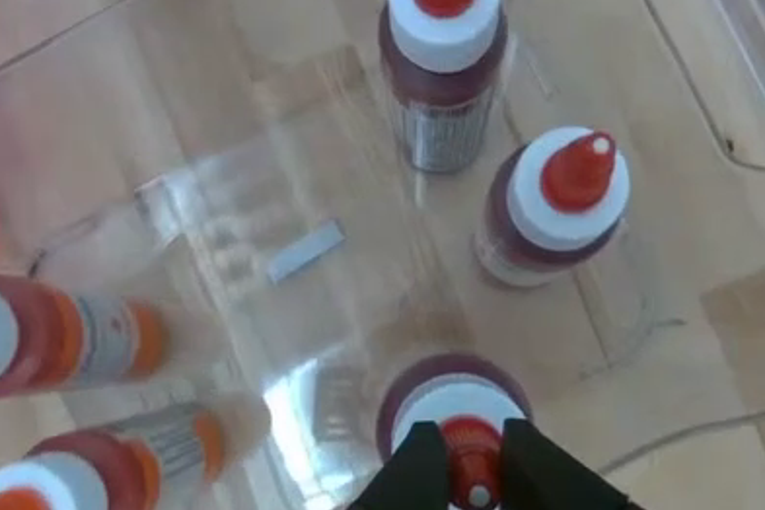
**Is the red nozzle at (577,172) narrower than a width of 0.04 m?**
Yes.

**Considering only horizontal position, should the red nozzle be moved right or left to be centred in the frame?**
Left.

